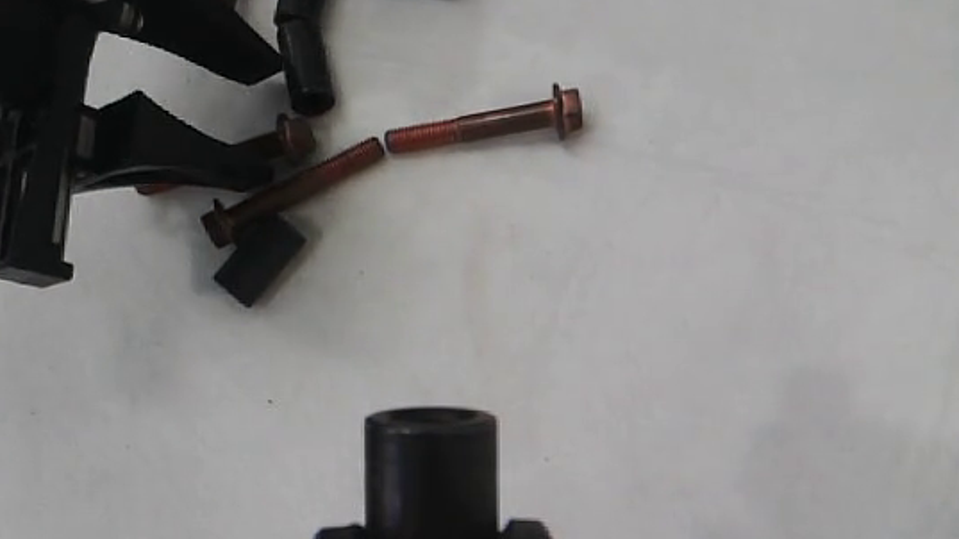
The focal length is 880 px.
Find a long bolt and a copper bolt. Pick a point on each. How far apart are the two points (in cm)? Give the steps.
Long bolt: pixel (224, 225), depth ≈ 31.4 cm
Copper bolt: pixel (561, 113), depth ≈ 30.3 cm
Gap in the image plane ≈ 12.4 cm
Depth gap = 31.4 - 30.3 = 1.1 cm
Distance = √(gap in the image plane² + depth gap²) = √(12.4² + 1.1²) = 12.4 cm
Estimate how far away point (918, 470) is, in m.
0.264
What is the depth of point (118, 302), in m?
0.331
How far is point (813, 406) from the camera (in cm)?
27.4
